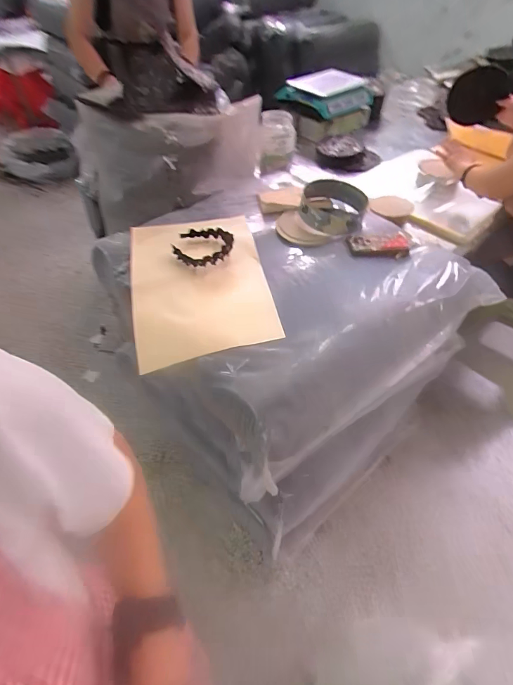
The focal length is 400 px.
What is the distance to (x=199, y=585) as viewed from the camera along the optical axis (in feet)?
3.994

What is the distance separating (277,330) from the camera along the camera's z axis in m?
0.849

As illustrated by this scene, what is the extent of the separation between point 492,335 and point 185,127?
4.840ft

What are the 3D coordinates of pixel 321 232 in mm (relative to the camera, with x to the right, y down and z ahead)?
(169, -286, 1046)

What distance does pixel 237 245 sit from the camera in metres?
1.018

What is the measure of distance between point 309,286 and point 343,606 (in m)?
0.943

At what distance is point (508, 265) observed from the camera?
127.9 cm

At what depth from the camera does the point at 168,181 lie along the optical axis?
120.2cm

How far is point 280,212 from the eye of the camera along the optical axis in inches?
44.57

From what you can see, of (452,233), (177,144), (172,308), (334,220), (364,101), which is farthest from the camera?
(364,101)

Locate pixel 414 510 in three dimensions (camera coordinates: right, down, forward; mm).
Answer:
(531, 562, 1348)

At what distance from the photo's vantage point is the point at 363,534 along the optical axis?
1317 millimetres

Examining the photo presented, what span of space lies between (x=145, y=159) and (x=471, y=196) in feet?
3.376

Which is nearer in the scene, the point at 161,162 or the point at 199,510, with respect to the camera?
the point at 161,162

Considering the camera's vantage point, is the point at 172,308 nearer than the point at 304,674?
Yes

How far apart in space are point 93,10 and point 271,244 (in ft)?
4.400

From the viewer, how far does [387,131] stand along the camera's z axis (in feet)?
5.846

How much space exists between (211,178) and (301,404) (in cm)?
81.1

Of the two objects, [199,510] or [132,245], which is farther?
[199,510]

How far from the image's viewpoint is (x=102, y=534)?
36.3cm

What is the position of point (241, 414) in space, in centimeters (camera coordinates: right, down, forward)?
(-3.0, 14.1, 78.6)

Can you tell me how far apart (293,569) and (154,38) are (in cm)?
187.4

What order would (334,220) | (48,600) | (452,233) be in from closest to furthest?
1. (48,600)
2. (334,220)
3. (452,233)
